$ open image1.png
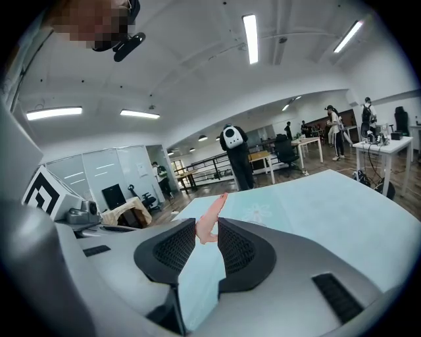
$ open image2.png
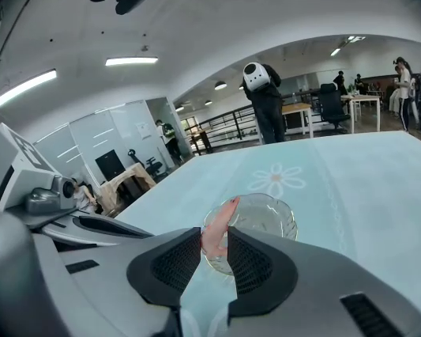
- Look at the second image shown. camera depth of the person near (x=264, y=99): 135 cm.
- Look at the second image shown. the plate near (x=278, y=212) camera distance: 18 cm.
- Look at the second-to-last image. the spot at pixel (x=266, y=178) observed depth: 241 cm.
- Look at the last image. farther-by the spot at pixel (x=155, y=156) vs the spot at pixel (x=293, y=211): 301 cm.
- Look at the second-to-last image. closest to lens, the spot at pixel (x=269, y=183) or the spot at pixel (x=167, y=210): The spot at pixel (x=269, y=183).
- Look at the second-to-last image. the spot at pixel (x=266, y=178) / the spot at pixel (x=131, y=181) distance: 385 cm.
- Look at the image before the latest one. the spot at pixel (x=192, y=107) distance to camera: 316 cm.
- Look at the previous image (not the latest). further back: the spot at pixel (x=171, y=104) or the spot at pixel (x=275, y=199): The spot at pixel (x=171, y=104).
